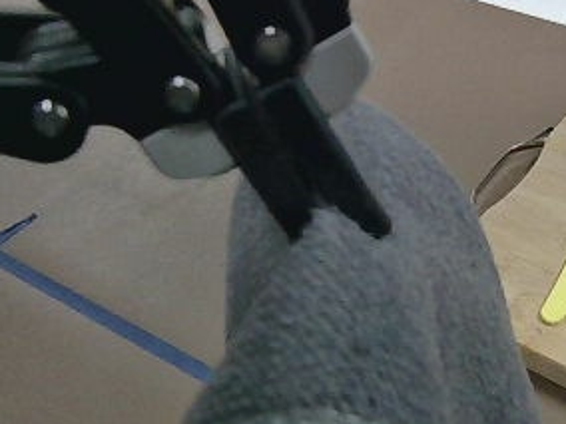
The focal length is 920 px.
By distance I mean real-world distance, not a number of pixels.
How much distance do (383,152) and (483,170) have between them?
406mm

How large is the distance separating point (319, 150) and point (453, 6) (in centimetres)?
60.8

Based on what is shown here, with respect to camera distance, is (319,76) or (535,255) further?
(535,255)

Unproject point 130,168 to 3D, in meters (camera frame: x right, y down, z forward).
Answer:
(-0.102, -0.030, 0.635)

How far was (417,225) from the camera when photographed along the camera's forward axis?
18.9 centimetres

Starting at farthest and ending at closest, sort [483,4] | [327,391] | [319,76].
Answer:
[483,4] > [319,76] > [327,391]

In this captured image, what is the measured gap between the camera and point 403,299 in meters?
0.164

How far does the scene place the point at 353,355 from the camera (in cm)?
14.8

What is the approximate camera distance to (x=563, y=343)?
18.54 inches

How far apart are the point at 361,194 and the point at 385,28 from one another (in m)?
0.574

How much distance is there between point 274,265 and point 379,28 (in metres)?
0.581

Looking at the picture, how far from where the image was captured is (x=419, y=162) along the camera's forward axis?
8.10 inches

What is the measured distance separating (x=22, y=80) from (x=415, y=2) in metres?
0.636

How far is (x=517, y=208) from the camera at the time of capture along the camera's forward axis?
1.781ft

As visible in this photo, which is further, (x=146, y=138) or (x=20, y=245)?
(x=20, y=245)

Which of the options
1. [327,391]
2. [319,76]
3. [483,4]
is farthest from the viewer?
[483,4]

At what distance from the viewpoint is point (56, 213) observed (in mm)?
612

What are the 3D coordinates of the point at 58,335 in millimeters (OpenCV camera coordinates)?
(-124, 68, 539)

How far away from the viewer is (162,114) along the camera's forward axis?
0.512 feet

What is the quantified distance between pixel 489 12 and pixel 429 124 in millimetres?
150

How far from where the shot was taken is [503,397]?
7.79 inches

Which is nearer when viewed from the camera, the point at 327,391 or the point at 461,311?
the point at 327,391

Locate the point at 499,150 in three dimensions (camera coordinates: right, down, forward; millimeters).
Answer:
(145, -41, 606)
